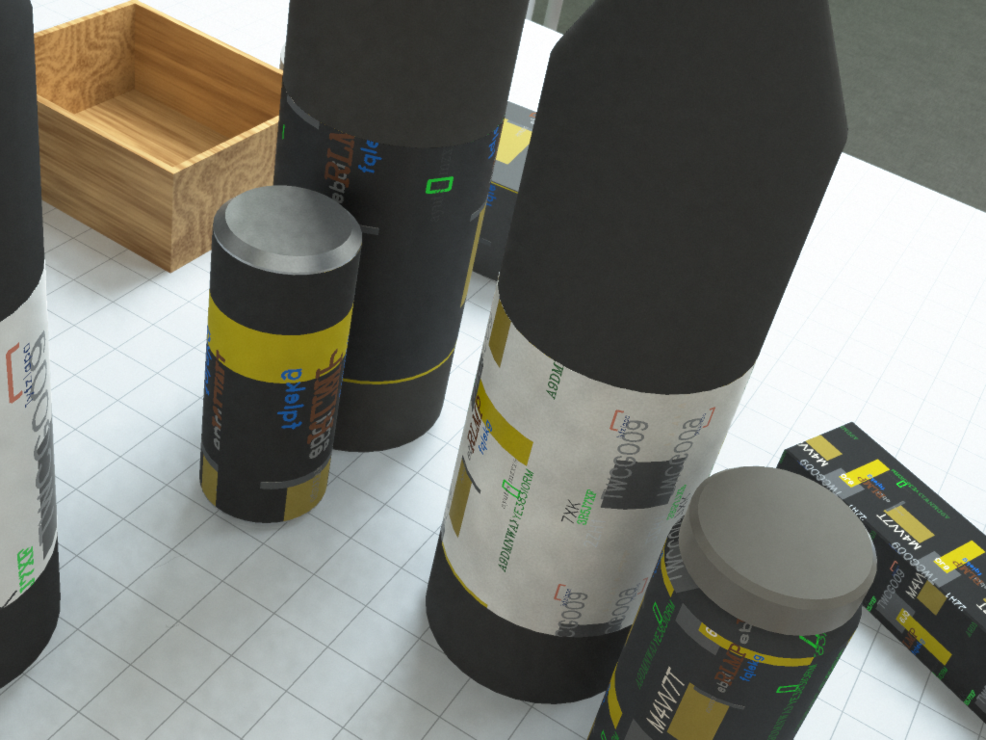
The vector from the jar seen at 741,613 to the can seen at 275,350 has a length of 20 cm.
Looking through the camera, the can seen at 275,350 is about 45 cm away.
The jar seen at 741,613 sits 34 cm from the camera.
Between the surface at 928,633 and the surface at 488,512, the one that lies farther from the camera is the surface at 928,633.
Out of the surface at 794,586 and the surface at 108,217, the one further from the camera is the surface at 108,217.
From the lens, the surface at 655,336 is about 36 cm away.
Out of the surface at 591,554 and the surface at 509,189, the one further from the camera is the surface at 509,189.
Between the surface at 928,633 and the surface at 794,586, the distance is 20 cm.
